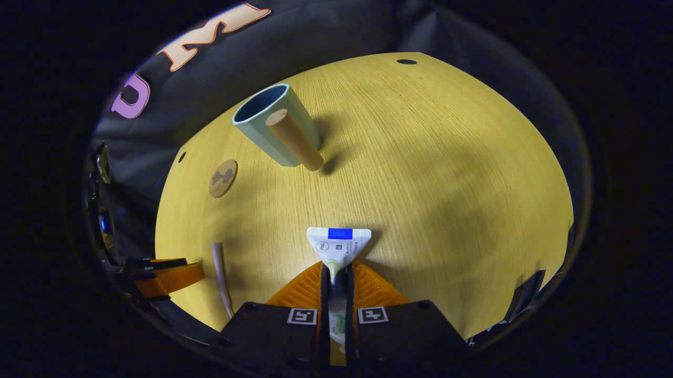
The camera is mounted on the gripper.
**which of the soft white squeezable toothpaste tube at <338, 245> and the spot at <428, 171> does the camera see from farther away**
spot at <428, 171>

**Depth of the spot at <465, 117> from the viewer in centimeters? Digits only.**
15.7

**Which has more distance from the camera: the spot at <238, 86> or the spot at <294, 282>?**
spot at <238, 86>

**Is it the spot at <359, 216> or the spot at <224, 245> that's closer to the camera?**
spot at <359, 216>

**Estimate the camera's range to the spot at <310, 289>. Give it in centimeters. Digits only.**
8.7

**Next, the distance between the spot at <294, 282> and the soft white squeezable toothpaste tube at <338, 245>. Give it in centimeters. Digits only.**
4.1

